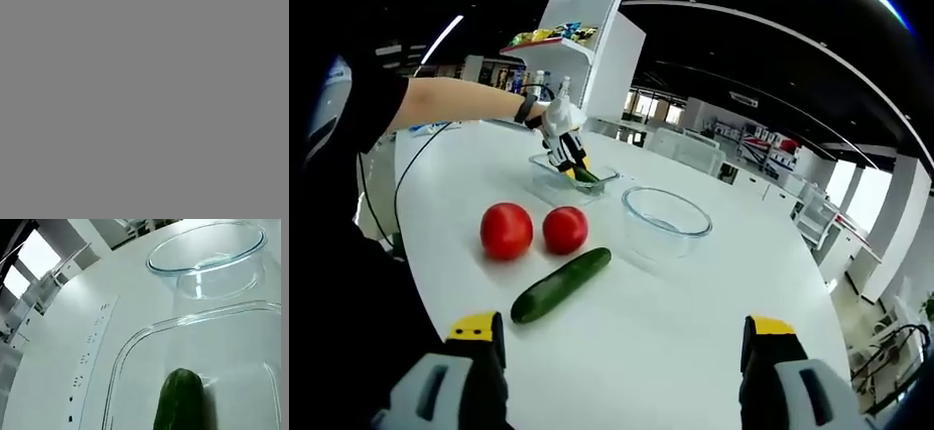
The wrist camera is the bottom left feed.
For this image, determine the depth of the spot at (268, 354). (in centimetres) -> 12.1 centimetres
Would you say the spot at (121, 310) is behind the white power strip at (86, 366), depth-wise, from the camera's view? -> yes
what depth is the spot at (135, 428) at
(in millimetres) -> 148 millimetres
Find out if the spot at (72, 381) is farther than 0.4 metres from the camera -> no
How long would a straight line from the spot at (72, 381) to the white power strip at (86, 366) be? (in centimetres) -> 4.1 centimetres
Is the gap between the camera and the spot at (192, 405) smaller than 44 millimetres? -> no
